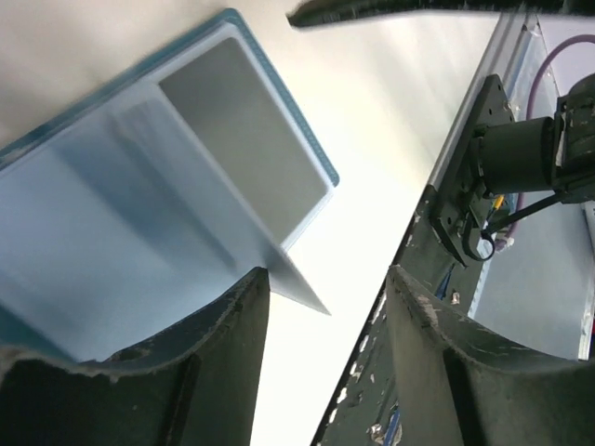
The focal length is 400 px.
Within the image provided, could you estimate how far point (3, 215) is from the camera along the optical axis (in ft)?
0.41

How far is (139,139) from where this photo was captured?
0.495 feet

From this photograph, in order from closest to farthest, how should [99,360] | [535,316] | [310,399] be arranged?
[99,360] < [310,399] < [535,316]

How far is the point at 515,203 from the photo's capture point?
42.0 cm

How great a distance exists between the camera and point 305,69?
22.2cm

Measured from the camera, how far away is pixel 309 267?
0.22 m

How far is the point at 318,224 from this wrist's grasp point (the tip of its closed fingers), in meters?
0.08

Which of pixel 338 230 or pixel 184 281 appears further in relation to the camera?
pixel 338 230

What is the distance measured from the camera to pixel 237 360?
98mm

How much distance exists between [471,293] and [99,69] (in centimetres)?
32.3

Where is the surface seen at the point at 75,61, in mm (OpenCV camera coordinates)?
(-77, -57, 147)

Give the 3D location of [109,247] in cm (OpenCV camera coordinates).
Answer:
(-6.4, 0.8, 14.4)

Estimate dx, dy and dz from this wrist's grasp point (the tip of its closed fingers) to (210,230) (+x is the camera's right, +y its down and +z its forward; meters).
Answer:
(-0.047, -0.016, 0.021)

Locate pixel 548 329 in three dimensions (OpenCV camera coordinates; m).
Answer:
(0.332, 0.141, 0.501)

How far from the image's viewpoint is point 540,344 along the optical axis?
1.558 feet

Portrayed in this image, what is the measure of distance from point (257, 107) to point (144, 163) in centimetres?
5.3

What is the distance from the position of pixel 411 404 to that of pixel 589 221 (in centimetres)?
72.3

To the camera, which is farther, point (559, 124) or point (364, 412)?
point (559, 124)

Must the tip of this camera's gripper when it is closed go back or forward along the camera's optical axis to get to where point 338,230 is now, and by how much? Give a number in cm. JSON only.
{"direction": "forward", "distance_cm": 8.8}

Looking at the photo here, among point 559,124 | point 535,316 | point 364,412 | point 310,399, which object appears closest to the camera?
point 310,399

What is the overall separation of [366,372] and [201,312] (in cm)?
17.9

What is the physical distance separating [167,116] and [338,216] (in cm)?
11.6

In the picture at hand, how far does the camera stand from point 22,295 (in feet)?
0.42

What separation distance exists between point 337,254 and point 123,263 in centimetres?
12.3

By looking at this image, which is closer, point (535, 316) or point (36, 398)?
point (36, 398)

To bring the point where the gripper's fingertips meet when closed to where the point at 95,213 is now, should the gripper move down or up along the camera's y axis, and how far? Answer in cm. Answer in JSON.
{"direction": "up", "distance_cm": 2.2}

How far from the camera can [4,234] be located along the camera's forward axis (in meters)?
0.12
